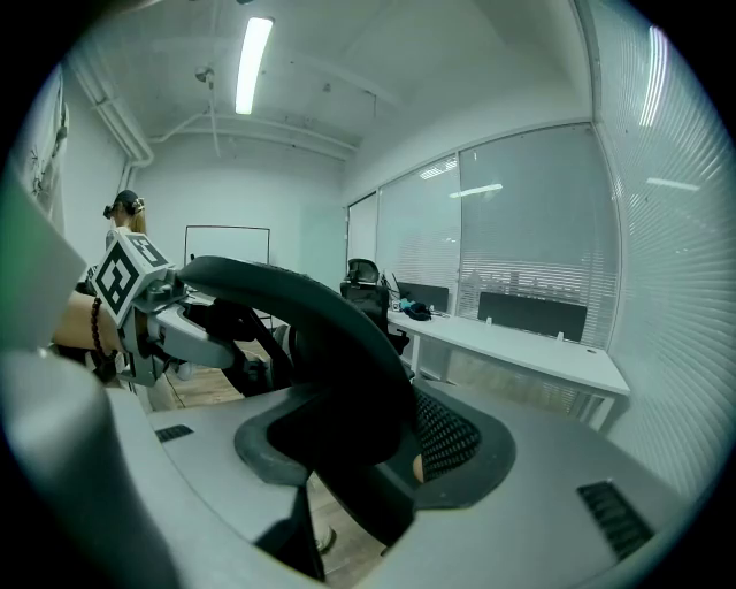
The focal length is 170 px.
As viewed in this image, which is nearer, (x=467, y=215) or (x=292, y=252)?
(x=467, y=215)

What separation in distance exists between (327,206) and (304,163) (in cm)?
96.1

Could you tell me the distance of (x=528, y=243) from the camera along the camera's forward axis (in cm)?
101.1

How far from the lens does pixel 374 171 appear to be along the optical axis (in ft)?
7.82

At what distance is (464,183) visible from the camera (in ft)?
4.49

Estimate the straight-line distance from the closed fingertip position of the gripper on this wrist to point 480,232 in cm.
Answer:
164.6

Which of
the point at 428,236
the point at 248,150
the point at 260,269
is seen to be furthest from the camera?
the point at 248,150

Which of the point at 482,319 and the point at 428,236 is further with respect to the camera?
the point at 428,236

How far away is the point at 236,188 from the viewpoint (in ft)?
7.33

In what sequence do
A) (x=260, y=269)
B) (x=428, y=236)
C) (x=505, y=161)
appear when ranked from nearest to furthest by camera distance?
(x=260, y=269)
(x=505, y=161)
(x=428, y=236)

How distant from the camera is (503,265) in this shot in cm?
118.6

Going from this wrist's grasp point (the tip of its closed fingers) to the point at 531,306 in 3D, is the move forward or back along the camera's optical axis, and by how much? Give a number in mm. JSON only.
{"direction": "forward", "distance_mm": 901}

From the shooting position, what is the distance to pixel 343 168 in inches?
121.02

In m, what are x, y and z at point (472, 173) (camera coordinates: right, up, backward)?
(0.943, 1.128, -1.288)

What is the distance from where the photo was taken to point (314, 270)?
10.056 ft

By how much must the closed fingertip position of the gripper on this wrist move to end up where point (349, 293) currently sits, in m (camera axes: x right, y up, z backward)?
(-0.179, 0.056, -1.377)

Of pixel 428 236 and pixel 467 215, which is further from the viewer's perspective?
pixel 428 236

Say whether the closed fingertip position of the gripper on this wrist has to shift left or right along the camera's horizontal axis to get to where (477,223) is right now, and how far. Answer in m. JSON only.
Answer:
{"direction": "right", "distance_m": 0.946}

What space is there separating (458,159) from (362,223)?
1.73 meters

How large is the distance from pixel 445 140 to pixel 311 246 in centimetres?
257.5

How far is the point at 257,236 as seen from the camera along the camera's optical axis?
223.1 cm

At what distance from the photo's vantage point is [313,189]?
112.89 inches

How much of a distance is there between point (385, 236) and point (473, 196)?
121.2 cm

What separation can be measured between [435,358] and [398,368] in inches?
76.10

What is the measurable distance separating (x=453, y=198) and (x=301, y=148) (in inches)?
119.11

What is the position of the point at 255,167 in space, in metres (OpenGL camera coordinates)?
(-2.013, 2.229, -2.318)

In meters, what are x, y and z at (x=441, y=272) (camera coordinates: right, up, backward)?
(0.704, 0.223, -1.661)
